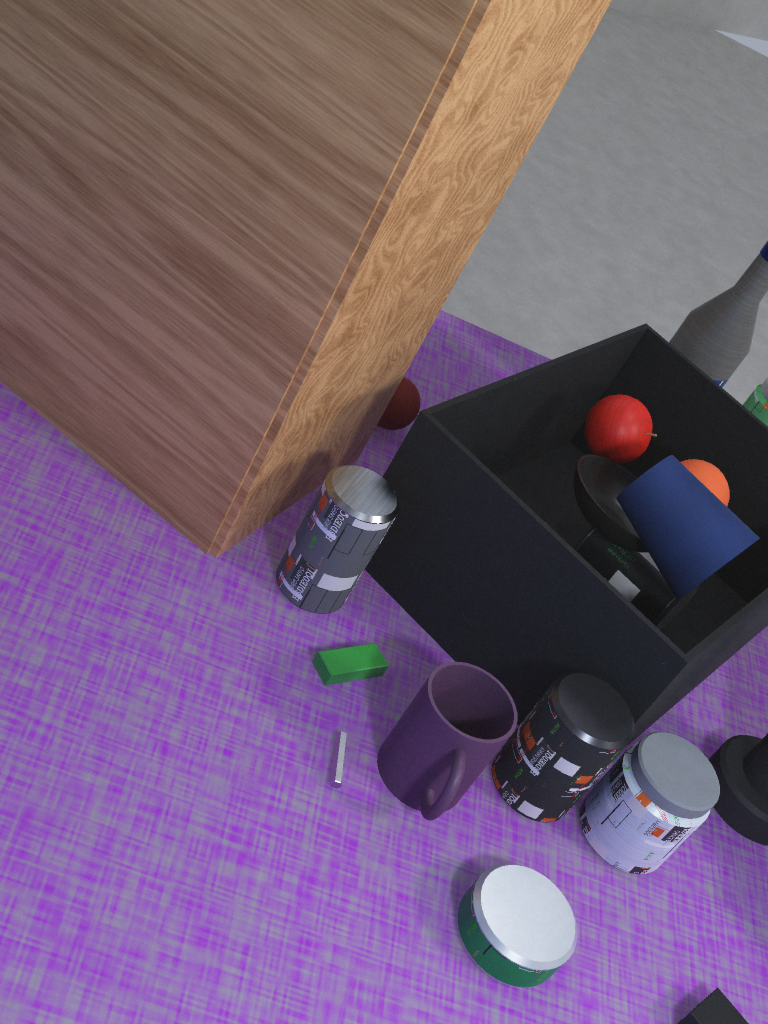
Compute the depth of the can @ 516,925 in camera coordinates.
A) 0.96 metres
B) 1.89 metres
A)
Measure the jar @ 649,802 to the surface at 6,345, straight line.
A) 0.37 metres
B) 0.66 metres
B)
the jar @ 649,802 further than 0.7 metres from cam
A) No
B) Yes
B)
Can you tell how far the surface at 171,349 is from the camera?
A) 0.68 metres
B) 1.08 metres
B)
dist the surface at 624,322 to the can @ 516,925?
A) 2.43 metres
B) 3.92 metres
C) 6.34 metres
A)
